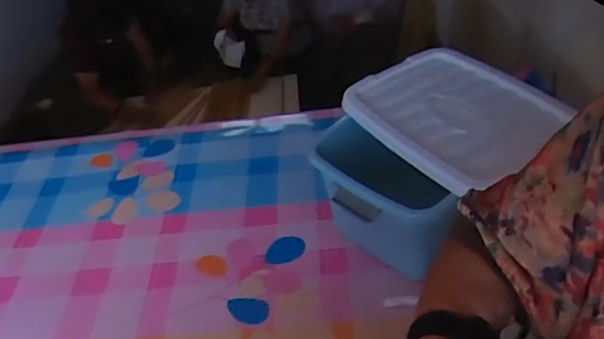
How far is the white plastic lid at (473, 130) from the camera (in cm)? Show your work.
Edge pixels: (342, 102), (575, 112)
True size ≈ 44.0 cm
Size in the image = √((575 − 342)² + (112 − 102)²) = 233 px
Focal length ≈ 520 px
Depth = focal length × true size / size in the image = 520 × 44.0 / 233 = 98.2 cm
